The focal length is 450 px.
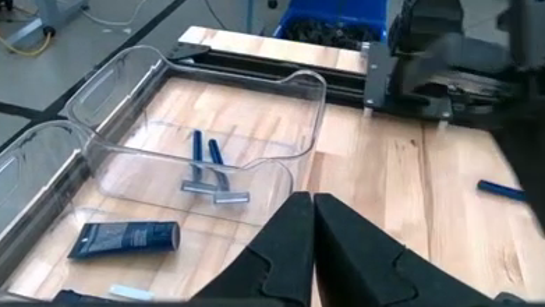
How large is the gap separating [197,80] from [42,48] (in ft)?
6.97

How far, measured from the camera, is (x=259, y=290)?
0.205 ft

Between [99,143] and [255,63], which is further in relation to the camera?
[255,63]

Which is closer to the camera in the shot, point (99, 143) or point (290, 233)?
point (290, 233)

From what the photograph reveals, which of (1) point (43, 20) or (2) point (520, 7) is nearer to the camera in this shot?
(2) point (520, 7)

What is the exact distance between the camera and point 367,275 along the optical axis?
6.8 cm

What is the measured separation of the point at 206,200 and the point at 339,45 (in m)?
2.03

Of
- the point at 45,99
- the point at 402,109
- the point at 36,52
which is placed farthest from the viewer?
the point at 36,52

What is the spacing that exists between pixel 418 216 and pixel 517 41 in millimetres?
286

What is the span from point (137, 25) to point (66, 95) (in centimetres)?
80.1

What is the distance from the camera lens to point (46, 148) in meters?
0.44

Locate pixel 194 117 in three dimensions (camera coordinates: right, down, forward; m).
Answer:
(-0.109, -0.050, 0.627)

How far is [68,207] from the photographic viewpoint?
48.4cm

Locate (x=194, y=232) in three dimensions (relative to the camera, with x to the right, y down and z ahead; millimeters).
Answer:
(-81, 81, 471)

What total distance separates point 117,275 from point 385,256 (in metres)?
0.40

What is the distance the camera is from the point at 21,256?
1.404ft

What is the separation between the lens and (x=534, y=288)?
44.3cm

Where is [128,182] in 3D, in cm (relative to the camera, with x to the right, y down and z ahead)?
(-16.4, 3.2, 51.5)

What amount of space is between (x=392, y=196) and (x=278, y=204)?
0.457 feet

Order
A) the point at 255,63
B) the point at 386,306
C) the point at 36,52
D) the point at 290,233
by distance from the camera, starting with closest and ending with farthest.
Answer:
the point at 386,306 → the point at 290,233 → the point at 255,63 → the point at 36,52

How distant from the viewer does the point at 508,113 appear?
262mm

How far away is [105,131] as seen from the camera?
54.2cm

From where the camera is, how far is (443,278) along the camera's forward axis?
0.07 metres
